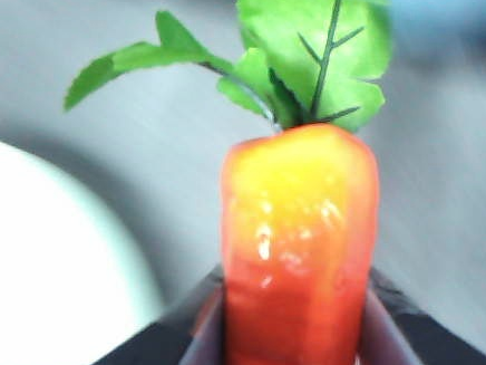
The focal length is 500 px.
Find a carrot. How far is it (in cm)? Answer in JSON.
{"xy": [299, 189], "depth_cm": 9.7}
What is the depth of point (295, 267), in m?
0.097
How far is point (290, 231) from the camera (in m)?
0.097
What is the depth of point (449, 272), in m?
0.186
